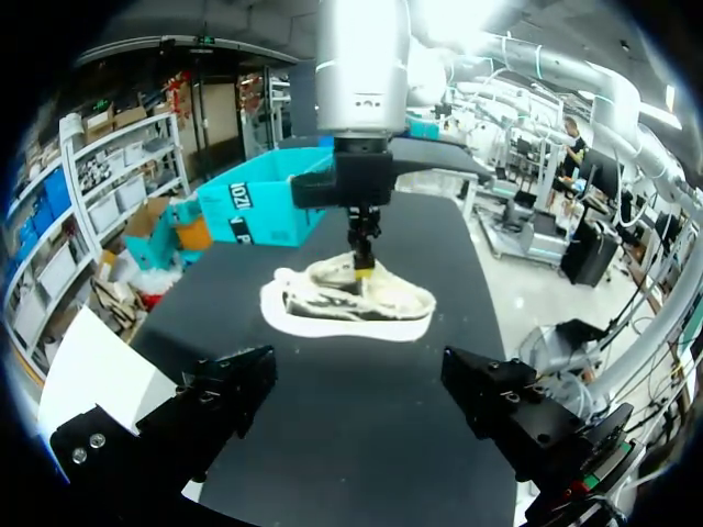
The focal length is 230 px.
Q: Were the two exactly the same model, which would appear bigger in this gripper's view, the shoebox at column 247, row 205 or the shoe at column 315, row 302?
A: the shoe
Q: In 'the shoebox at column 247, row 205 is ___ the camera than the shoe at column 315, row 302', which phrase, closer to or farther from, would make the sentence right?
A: farther from
